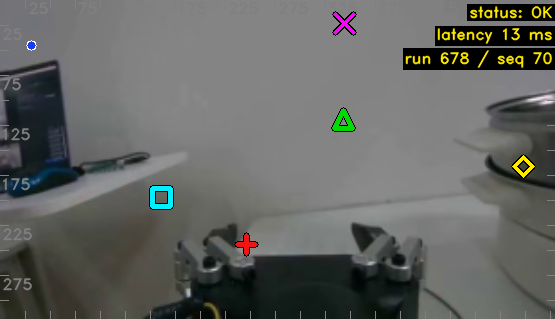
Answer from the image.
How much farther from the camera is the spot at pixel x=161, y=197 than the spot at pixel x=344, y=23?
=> 0.183m
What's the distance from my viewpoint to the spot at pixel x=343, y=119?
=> 0.670m
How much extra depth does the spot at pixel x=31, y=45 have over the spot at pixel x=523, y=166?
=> 0.474m
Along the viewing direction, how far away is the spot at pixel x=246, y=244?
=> 0.607m
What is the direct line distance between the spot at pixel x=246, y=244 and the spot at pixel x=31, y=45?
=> 0.808m
